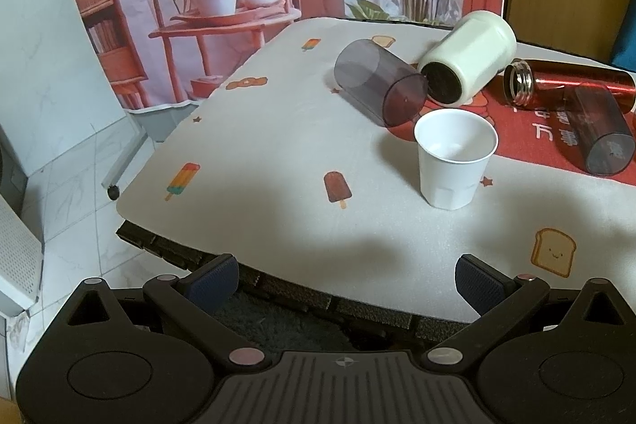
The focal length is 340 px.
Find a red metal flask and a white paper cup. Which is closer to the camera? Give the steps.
Red metal flask: at (573, 81), depth ≈ 33.4 cm
White paper cup: at (455, 165), depth ≈ 23.4 cm
Comparison: 23.4 < 33.4
Closer to the camera: white paper cup
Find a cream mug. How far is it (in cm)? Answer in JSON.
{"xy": [470, 56], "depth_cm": 34.3}
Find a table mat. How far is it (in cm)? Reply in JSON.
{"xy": [271, 153], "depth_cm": 34.8}
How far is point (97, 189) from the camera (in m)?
1.07
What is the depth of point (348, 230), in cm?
27.9
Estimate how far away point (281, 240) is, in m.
0.28
